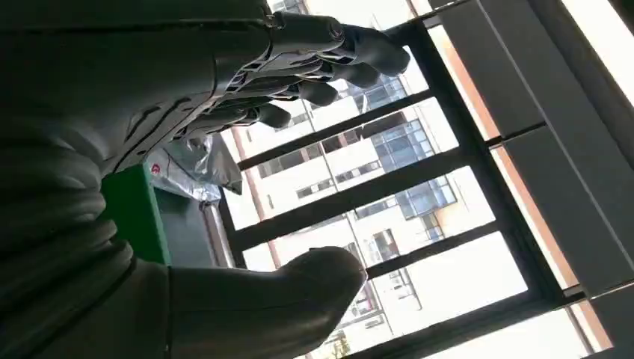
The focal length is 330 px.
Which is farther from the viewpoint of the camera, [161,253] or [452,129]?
[452,129]

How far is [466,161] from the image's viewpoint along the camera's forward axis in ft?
6.856

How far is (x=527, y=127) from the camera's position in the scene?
1982 millimetres

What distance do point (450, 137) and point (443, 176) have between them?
265mm

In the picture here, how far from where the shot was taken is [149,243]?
1.285ft

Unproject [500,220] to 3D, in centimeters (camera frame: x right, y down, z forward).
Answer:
(113.1, 24.3, 198.4)

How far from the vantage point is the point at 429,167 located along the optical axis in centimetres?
213.1

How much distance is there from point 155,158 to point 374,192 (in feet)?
5.757

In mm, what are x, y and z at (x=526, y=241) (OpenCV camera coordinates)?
(1256, 362, 1925)

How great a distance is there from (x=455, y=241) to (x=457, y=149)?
0.590 meters

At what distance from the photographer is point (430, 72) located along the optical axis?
2.243 metres

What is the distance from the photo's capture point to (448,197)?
2081 millimetres

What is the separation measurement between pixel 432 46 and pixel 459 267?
150.2 centimetres

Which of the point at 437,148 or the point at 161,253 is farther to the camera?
the point at 437,148

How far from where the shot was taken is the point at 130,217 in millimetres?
399

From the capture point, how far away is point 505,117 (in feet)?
6.611

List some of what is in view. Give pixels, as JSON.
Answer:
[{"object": "silver parcel", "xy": [191, 168]}]
